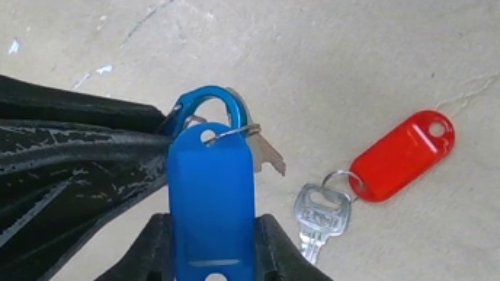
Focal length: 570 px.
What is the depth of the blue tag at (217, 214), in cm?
14.8
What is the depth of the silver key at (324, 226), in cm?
25.6
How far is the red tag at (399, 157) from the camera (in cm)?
23.6
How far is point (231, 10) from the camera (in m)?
0.261
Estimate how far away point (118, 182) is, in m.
0.148
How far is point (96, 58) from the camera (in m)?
0.283
